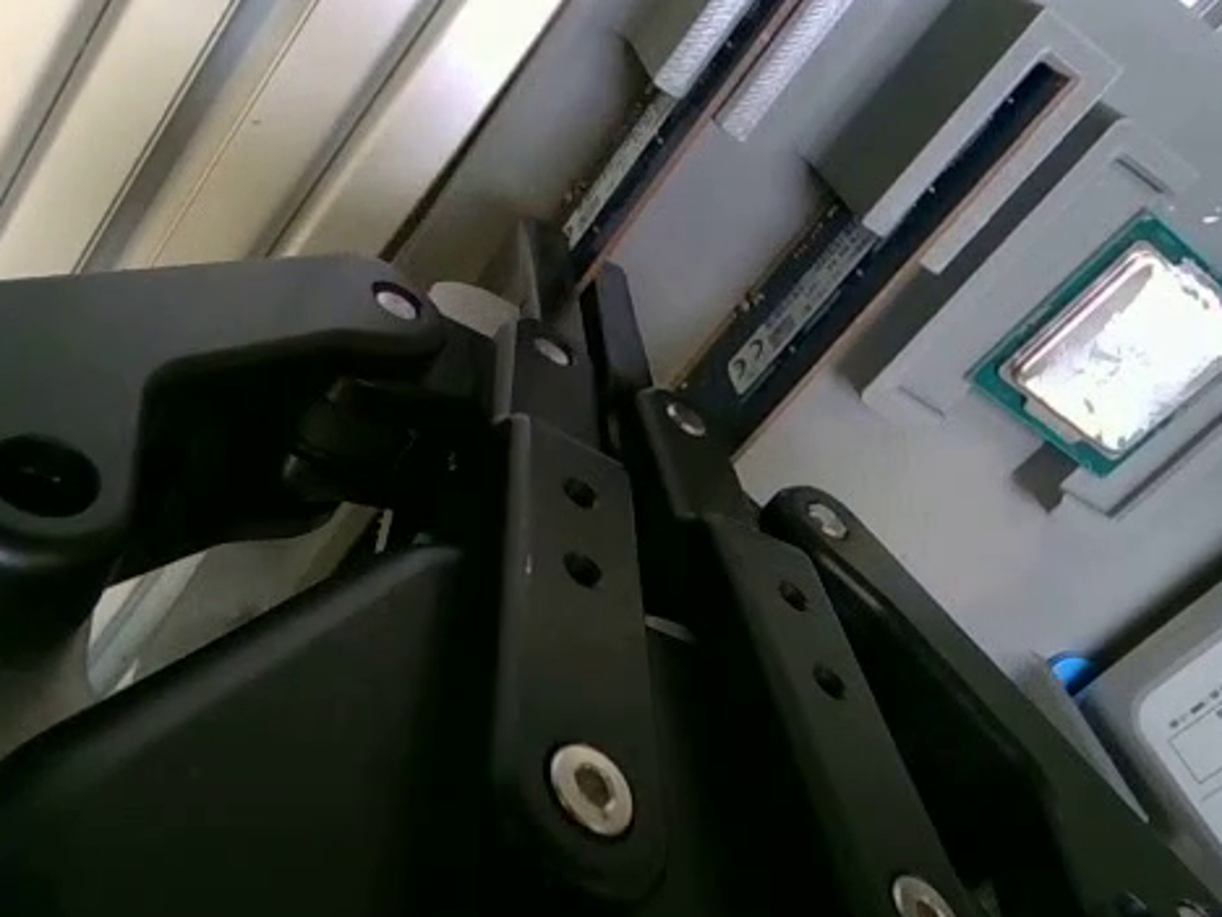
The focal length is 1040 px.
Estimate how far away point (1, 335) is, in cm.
7.5
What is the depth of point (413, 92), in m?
0.156
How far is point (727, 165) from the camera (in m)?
0.158
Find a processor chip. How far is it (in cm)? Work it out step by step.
Position in the image: (1142, 325)
Endpoints: (1038, 429), (1211, 269)
Size in pixels = √((1211 - 1038)² + (429 - 269)²) = 236 px
Physical size ≈ 3.6 cm
Depth = focal length · physical size / size in pixels = 1040 · 3.6 / 236 = 15.9 cm
